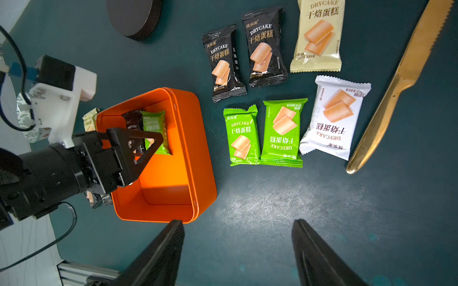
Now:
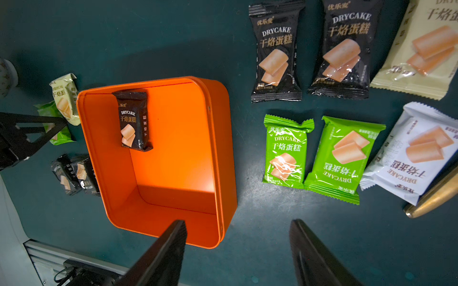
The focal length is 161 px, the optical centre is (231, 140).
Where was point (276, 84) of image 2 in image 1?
[226, 84]
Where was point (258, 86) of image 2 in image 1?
[215, 88]
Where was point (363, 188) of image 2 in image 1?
[303, 153]
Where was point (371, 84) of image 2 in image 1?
[291, 70]
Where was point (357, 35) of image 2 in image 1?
[266, 39]
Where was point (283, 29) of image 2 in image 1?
[223, 46]
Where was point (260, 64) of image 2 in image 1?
[213, 72]
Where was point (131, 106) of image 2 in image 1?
[134, 121]
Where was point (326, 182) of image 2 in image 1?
[275, 153]
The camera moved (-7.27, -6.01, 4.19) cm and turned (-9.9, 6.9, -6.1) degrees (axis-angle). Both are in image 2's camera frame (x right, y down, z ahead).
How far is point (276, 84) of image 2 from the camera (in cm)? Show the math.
Same point in image 1: (226, 84)
Lens distortion: small
With the camera's turn undone = (226, 84) rotated by (9.9, -6.9, 6.1) degrees = (213, 48)
Parallax in x = 213 - 276 = -63 px
Pixels from centre = 213 - 231 = -18 px
Depth = (focal length * move right - pixels from centre * move ahead) / parallax = (161 * (-7.27) - (-18) * 4.19) / (-63) = (-1170.47 - (-75.42)) / (-63) = -1095.05 / (-63) = 17.4 cm
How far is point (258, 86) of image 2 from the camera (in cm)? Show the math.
Same point in image 1: (215, 88)
Lens distortion: small
With the camera's turn undone = (215, 88) rotated by (9.9, -6.9, 6.1) degrees = (201, 51)
Parallax in x = 201 - 258 = -57 px
Pixels from centre = 201 - 231 = -30 px
Depth = (focal length * move right - pixels from centre * move ahead) / parallax = (161 * (-7.27) - (-30) * 4.19) / (-57) = (-1170.47 - (-125.7)) / (-57) = -1044.77 / (-57) = 18.3 cm
